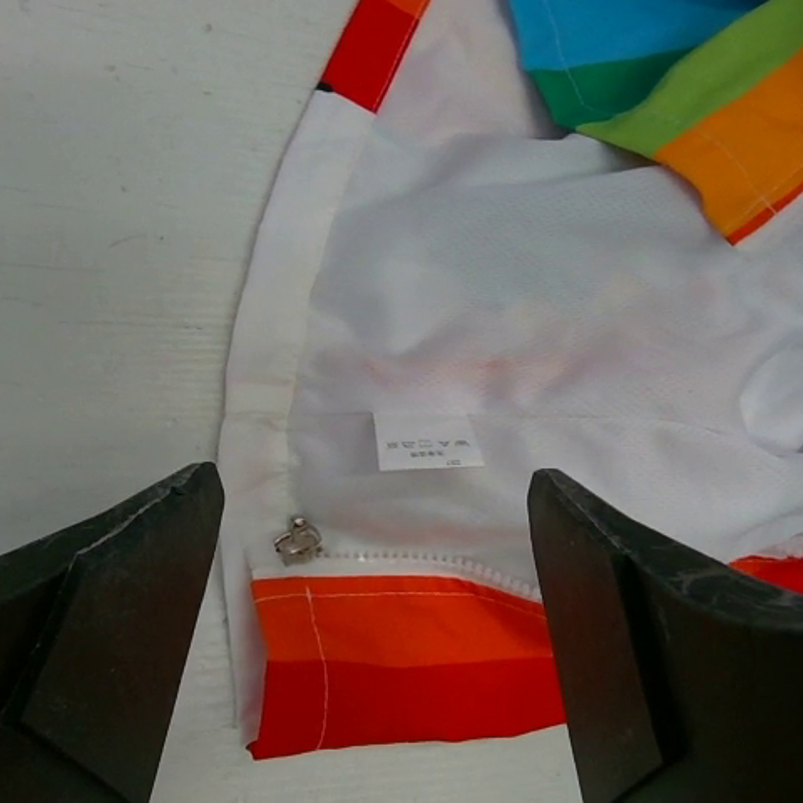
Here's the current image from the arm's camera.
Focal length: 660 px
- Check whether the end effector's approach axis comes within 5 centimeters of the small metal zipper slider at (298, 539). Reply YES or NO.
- NO
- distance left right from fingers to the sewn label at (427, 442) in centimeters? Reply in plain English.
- 1.6 centimeters right, roughly.
